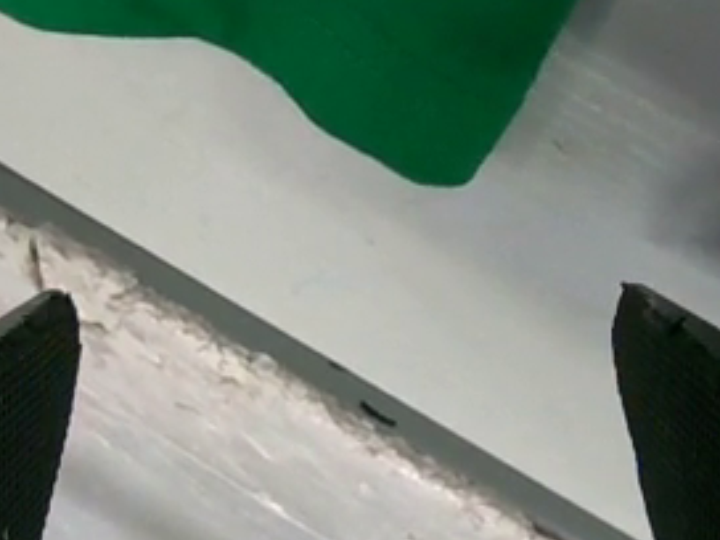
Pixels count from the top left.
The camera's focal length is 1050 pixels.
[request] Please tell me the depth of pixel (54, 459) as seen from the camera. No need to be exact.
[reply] 14cm
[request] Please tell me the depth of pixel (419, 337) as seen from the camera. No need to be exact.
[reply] 22cm
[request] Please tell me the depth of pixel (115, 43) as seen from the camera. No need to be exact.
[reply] 19cm
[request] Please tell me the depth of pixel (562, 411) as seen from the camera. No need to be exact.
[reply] 21cm
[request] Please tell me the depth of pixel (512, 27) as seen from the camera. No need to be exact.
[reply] 13cm
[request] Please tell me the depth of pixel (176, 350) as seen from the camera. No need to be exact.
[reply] 27cm
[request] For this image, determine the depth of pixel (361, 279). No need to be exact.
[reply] 21cm
